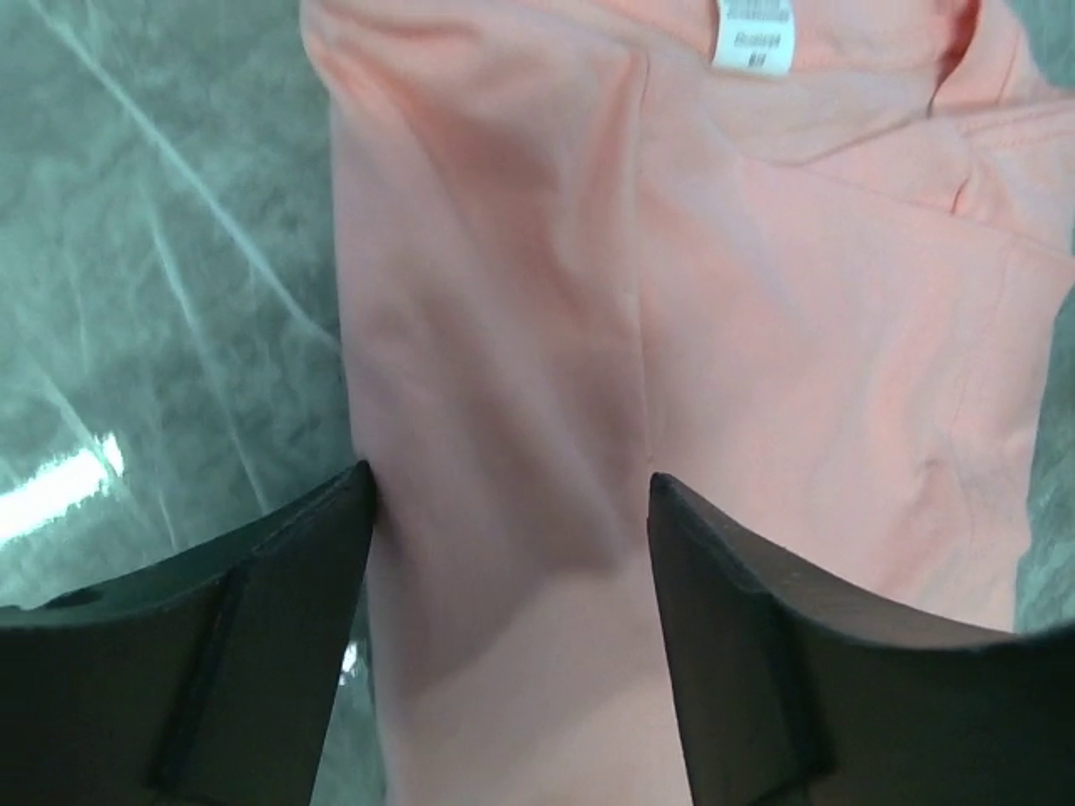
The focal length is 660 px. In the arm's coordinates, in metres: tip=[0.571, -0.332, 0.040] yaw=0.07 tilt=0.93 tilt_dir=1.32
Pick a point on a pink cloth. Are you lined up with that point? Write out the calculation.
Pink cloth: pixel (555, 303)
Going straight down, the gripper lands at: (492, 479)
Gap right in the picture ~ 0.016 m
Gap up in the picture ~ 0.043 m
Picture right, in the arm's axes = (cos(yaw), sin(yaw)) = (cos(0.07), sin(0.07)) = (0.998, 0.070)
Picture up, in the arm's axes = (-sin(yaw), cos(yaw)) = (-0.070, 0.998)
Move = gap right * picture right + gap up * picture up = 0.016 * (0.998, 0.070) + 0.043 * (-0.070, 0.998) = (0.013, 0.044) m
Target = tip + move = (0.571, -0.332) + (0.013, 0.044) = (0.584, -0.288) m
Length of the move = sqrt(0.013**2 + 0.044**2) = 0.046 m
Lined up (within 0.02 m)? 0.046 >= 0.02, so no
